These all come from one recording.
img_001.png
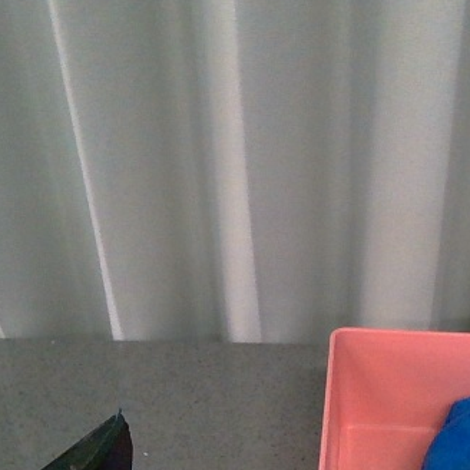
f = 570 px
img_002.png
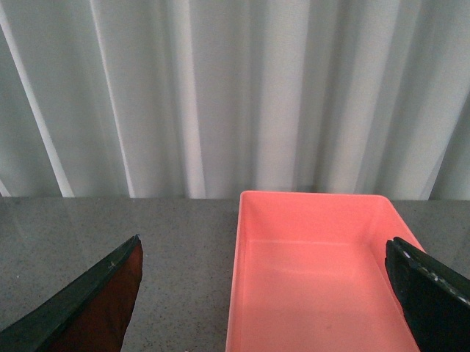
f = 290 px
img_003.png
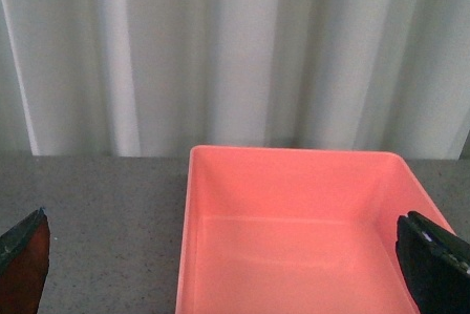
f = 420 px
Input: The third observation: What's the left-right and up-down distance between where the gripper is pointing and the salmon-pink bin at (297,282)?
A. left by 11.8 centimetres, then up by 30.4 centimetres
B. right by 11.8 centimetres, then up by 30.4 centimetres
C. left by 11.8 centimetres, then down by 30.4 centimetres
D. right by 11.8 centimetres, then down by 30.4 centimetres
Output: D.
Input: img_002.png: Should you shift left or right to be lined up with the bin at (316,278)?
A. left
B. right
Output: B.
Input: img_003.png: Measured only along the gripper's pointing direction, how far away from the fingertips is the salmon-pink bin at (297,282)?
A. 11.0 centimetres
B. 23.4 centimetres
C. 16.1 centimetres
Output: B.
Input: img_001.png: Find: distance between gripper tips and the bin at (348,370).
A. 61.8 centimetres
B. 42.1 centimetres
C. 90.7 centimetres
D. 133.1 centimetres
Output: B.
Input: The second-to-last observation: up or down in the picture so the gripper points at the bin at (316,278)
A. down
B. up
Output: A.
